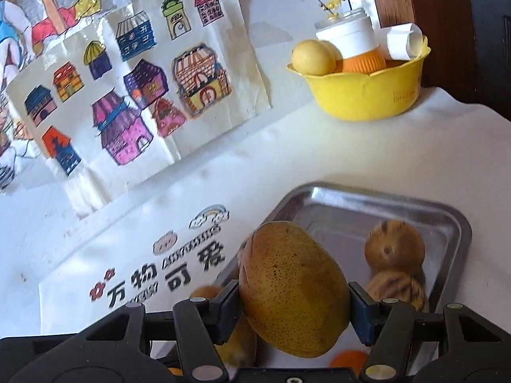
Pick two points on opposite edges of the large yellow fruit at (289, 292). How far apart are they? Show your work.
True size ≈ 4.4 cm
Opposite edges: (253, 329), (328, 254)
Size in pixels = √((328 - 253)² + (329 - 254)²) = 106 px
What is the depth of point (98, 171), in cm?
37.7
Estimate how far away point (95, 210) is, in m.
0.380
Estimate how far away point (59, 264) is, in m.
0.399
